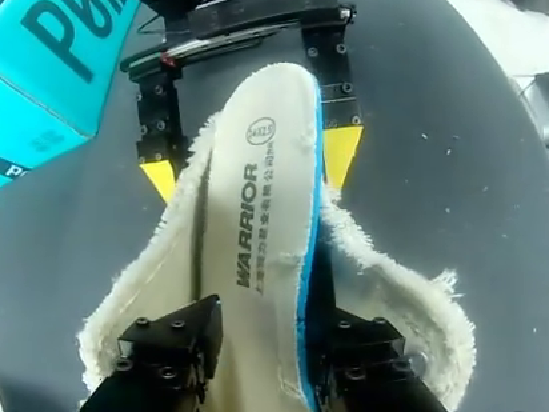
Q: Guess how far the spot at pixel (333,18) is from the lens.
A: Around 11.1 cm.
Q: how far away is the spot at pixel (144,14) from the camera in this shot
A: The camera is 26.9 cm from the spot at pixel (144,14).
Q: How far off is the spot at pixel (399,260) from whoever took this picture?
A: About 14.6 cm from the camera.
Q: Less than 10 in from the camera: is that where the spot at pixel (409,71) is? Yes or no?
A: yes
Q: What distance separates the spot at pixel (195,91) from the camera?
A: Estimated at 20.7 cm.
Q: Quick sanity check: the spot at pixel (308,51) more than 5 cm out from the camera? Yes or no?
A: yes
